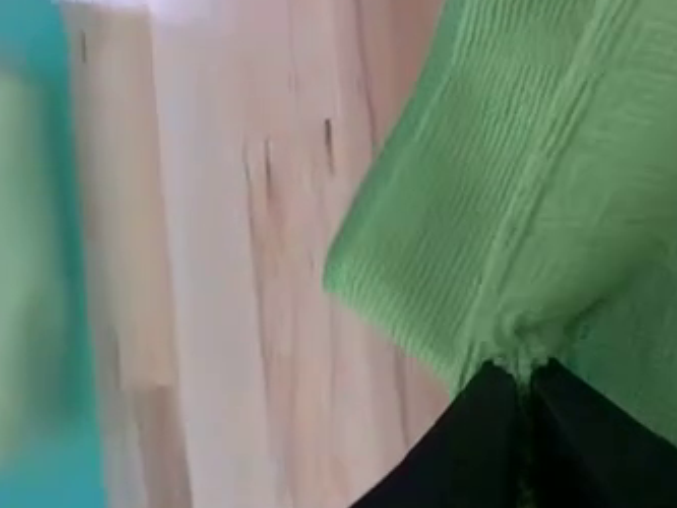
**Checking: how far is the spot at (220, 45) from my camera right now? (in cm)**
22.5 cm

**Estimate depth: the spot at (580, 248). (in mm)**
110 mm

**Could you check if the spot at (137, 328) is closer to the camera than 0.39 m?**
Yes

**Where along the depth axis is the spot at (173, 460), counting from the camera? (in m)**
0.246 m

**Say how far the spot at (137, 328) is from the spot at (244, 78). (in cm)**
10.3 cm

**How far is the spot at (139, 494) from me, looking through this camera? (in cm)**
26.1 cm

